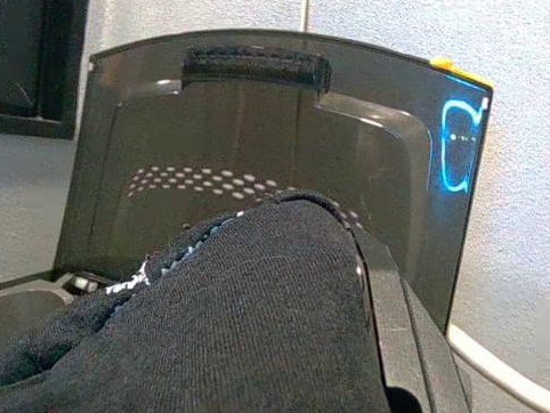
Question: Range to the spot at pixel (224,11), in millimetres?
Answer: 640 mm

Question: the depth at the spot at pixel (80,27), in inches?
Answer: 26.7 in

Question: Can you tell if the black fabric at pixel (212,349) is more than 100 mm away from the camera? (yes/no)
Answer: No

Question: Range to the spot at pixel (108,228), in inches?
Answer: 20.7 in

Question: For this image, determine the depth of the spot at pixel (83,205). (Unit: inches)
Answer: 21.0 in

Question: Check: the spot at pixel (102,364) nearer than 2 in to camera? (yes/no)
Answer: No

